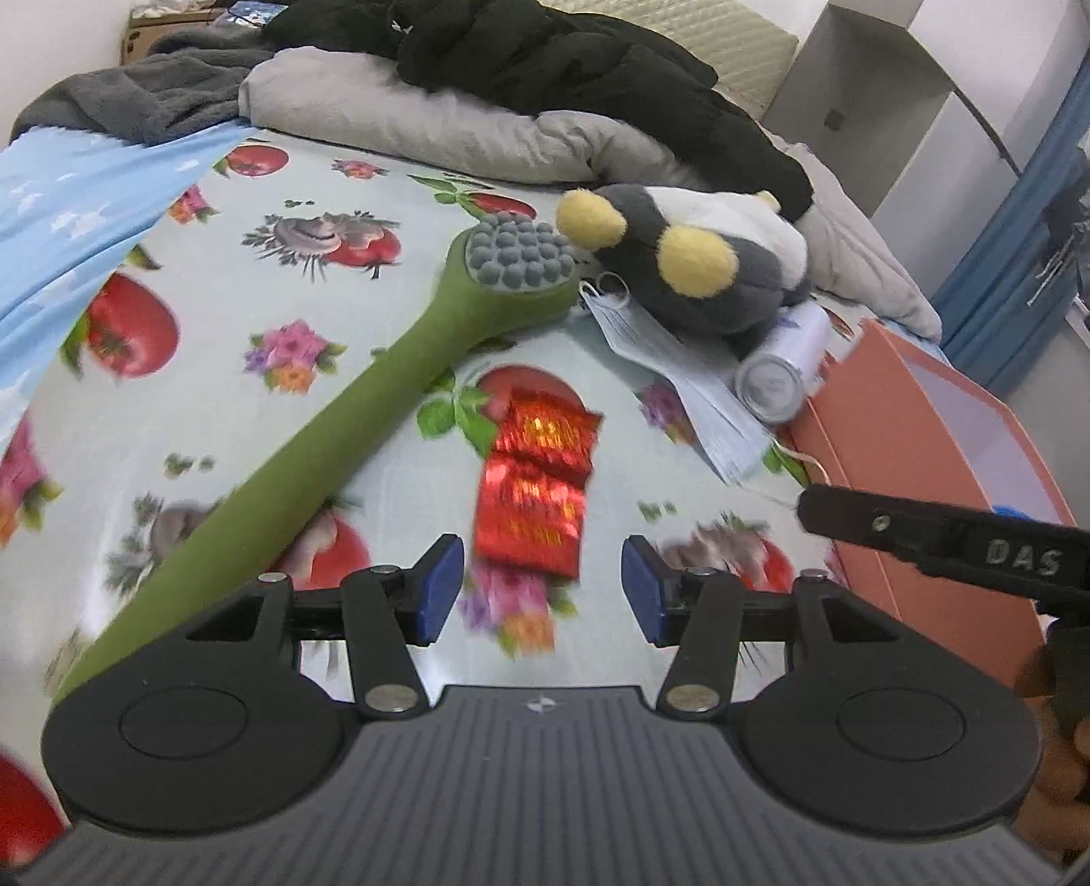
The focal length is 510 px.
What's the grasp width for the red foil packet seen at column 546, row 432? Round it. 5 centimetres
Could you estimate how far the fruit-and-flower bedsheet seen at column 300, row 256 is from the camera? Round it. 32 centimetres
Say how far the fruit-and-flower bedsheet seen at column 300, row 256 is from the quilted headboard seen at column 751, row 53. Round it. 196 centimetres
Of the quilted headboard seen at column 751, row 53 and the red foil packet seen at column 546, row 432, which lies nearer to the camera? The red foil packet
